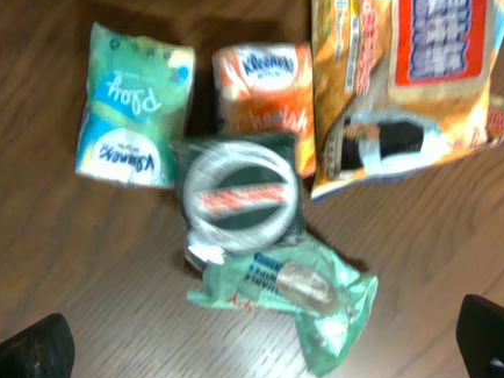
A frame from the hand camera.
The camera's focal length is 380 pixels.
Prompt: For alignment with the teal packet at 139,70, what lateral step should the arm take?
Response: 5.7 cm left

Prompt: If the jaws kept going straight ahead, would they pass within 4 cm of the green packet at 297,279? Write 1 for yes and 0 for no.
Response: 0

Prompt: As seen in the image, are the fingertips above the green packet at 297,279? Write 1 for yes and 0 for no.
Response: 0

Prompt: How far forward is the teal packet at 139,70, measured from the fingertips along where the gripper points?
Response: 12.3 cm

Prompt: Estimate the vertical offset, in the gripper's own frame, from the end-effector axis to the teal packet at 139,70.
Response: 5.3 cm up

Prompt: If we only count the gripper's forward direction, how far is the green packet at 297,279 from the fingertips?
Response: 11.0 cm

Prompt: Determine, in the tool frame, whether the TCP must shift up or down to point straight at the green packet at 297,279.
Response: down

